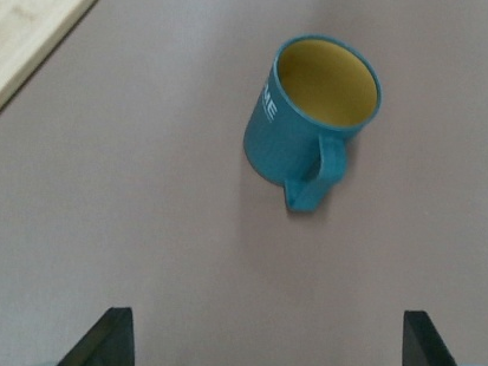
- From the end effector's own viewpoint, up or down to point at the board @ (12, 0)?
- up
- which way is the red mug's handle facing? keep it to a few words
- Mug is teal, not red; handle faces lower right
- Is the board @ (12, 0) leftwards compared to the claw? Answer yes or no.
- yes
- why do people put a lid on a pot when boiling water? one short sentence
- It traps heat so the water boils faster.
- how far forward along the tool axis is the board @ (12, 0) relative to the finger tips
No need to be exact.
- 20 cm
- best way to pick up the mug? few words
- Grip the handle or rim, keep it upright
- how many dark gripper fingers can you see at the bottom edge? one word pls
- Two
